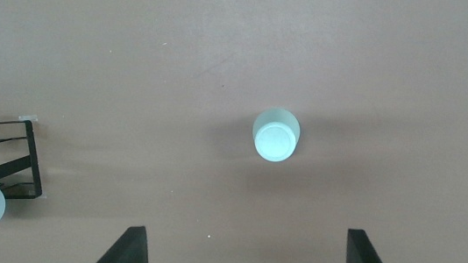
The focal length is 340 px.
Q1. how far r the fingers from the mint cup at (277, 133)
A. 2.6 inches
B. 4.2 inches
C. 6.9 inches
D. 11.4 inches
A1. D. 11.4 inches

